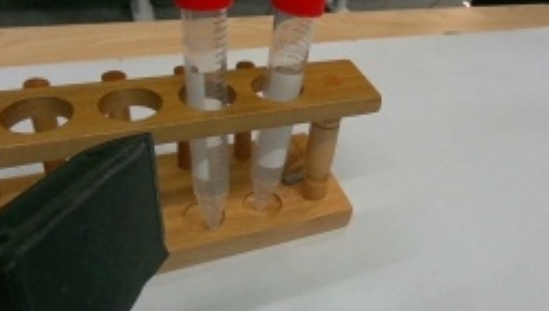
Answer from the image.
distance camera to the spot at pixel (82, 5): 176 centimeters
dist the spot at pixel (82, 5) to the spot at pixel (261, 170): 174 centimeters
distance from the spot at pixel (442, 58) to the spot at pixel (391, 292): 27 centimeters
